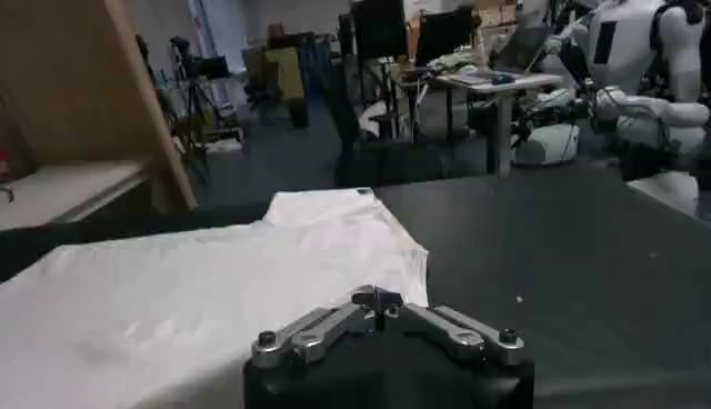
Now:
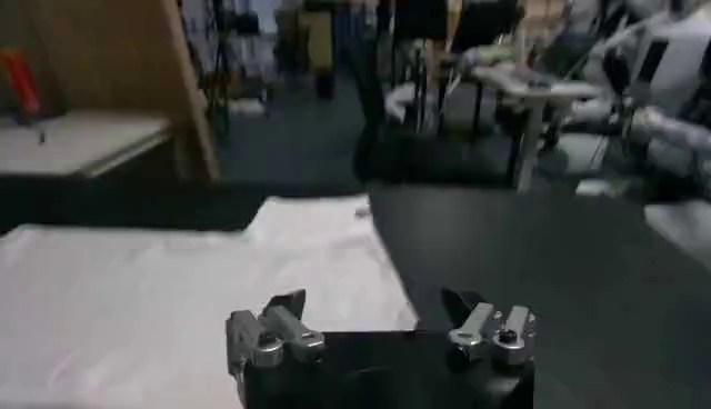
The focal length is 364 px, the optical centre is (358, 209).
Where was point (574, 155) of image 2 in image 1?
[549, 145]
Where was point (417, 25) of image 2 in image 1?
[378, 43]
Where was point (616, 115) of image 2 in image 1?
[580, 99]
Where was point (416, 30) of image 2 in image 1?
[378, 49]
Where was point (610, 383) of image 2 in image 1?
[613, 332]
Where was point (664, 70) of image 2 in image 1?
[617, 50]
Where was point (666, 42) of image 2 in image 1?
[614, 22]
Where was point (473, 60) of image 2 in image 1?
[437, 67]
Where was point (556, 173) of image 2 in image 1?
[534, 165]
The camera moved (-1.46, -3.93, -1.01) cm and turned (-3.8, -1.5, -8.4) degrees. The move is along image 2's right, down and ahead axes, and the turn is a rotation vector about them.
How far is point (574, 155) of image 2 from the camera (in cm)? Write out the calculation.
Match in image 1: (549, 145)
Lens distortion: small
Corrected for the turn = (549, 145) rotated by (3.8, 1.5, 8.4) degrees = (573, 149)
Shift in y = 149 − 155 = -6 px, too small to triangulate
Estimated depth ≈ 291.5 cm
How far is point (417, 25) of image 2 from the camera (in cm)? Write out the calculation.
Match in image 1: (378, 43)
Lens distortion: small
Corrected for the turn = (378, 43) rotated by (3.8, 1.5, 8.4) degrees = (415, 18)
Shift in y = 18 − 25 = -7 px, too small to triangulate
Estimated depth ≈ 229.2 cm
